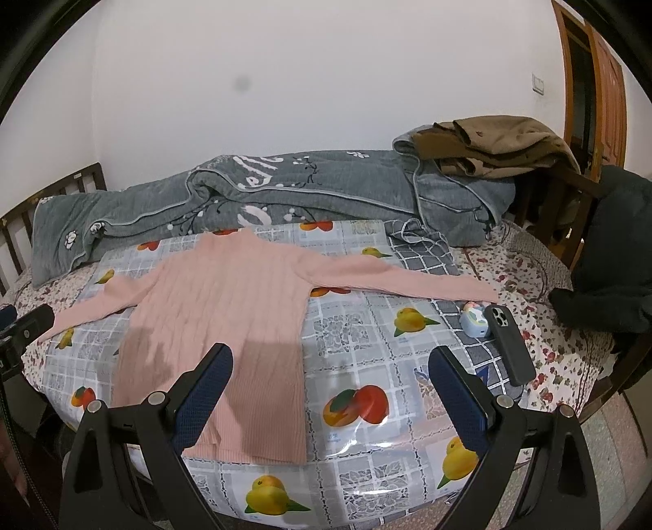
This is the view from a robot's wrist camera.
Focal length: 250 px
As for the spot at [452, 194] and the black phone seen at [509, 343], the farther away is the spot at [452, 194].
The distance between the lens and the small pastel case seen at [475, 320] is 355 millimetres.
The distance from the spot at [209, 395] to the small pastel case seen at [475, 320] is 391 millimetres.
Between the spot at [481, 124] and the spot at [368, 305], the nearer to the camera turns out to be the spot at [368, 305].
